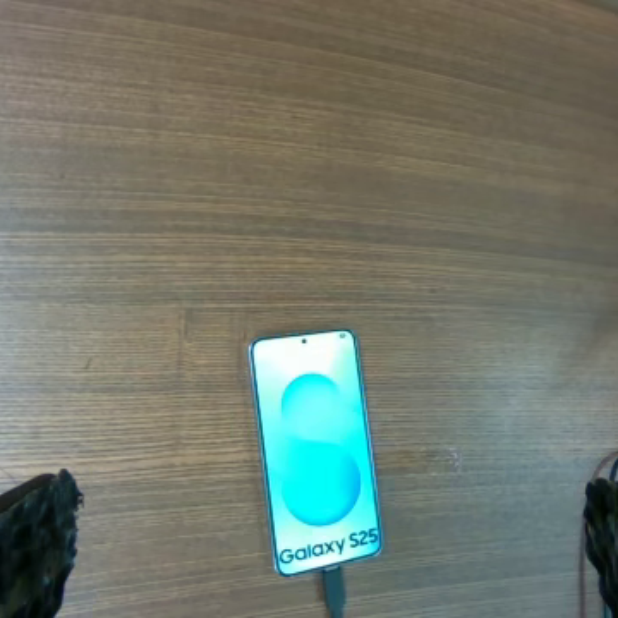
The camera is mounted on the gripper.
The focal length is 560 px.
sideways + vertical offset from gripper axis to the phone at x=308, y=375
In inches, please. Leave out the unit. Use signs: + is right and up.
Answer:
-0.8, -4.6
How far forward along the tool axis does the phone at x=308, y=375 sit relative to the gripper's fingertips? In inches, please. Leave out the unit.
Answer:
8.8
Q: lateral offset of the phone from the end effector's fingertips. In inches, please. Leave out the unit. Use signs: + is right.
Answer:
-0.8
